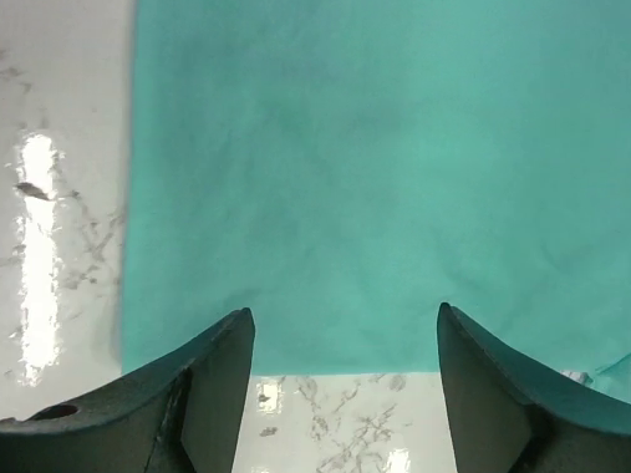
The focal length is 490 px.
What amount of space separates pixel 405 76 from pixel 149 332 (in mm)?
204

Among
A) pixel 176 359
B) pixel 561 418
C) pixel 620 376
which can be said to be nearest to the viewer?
pixel 561 418

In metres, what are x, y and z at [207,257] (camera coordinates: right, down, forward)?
(-0.059, 0.011, 0.270)

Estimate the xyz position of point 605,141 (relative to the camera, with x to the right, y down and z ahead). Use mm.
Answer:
(213, -70, 347)

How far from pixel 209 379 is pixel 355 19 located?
0.23 m

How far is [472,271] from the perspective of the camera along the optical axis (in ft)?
1.09

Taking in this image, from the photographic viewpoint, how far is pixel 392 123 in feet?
0.95

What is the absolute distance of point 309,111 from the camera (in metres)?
0.27

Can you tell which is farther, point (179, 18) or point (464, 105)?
point (464, 105)

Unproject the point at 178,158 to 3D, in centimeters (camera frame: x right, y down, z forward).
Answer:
(-6.9, -3.9, 25.5)

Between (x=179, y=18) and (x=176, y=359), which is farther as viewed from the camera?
(x=179, y=18)

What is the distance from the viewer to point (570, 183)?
0.34 metres

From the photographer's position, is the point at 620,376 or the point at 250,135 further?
the point at 620,376

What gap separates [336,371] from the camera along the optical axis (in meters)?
0.31

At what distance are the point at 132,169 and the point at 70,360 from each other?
0.344 feet

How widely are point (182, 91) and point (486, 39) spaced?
0.604ft

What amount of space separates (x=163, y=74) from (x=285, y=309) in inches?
5.61

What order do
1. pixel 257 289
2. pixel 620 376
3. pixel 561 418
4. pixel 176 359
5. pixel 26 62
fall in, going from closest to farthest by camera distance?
pixel 561 418, pixel 176 359, pixel 26 62, pixel 257 289, pixel 620 376

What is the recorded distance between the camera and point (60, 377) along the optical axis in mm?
258

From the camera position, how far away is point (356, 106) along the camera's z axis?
28.0cm

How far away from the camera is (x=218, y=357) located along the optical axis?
4.39 inches

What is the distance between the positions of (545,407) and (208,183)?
0.714 ft

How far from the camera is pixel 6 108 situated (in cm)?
22.7
